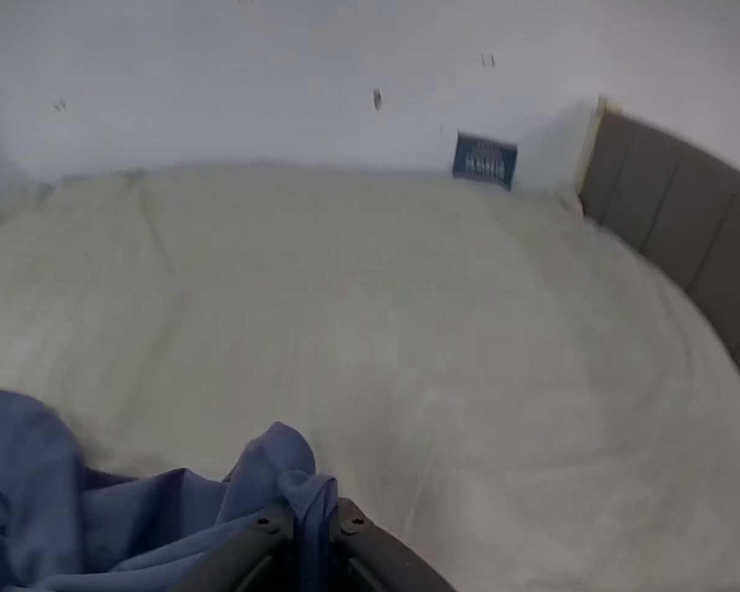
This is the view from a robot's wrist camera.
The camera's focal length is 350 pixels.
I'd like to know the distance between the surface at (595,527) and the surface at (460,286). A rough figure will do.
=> 30 cm
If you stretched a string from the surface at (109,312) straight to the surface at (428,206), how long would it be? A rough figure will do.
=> 55 cm
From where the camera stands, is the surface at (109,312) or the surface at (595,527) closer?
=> The surface at (595,527)
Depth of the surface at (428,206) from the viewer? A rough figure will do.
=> 65 cm
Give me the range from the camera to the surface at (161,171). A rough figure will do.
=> 77 cm
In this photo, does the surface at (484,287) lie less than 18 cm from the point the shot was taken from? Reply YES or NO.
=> NO
